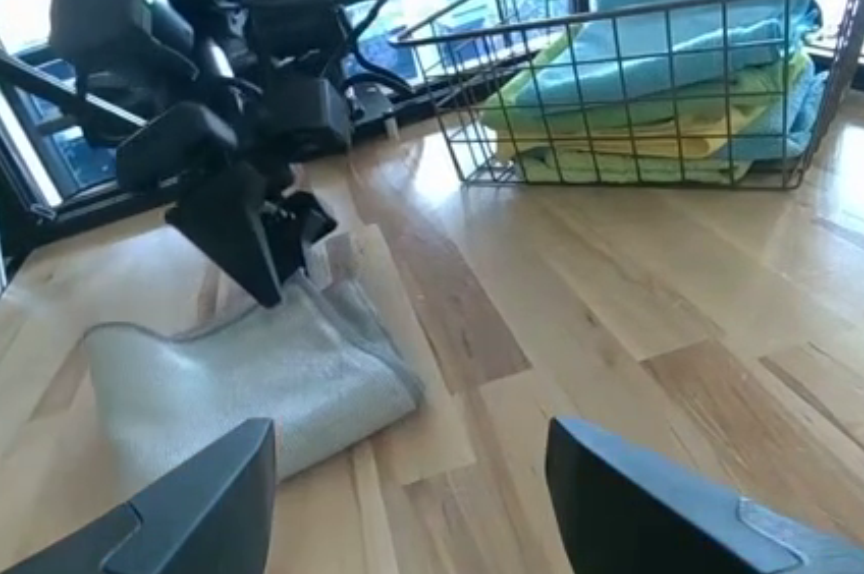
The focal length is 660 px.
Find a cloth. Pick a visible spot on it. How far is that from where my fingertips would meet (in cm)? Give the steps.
Where the fingertips would meet: at (423, 447), depth ≈ 10.9 cm
Cloth: at (296, 363), depth ≈ 37.1 cm
Forward = object depth − fingertip depth = 37.1 − 10.9 = 26.2 cm
Right of the fingertips ≈ -4.5 cm
Down from the fingertips ≈ -0.3 cm
Total distance = √(forward² + right² + down²) = √(26.2² + (-4.5)² + (-0.3)²) = 26.6 cm
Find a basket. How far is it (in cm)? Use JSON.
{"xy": [677, 92], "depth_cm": 41.2}
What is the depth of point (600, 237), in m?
0.417
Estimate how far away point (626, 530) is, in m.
0.081
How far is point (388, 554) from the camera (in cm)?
26.0
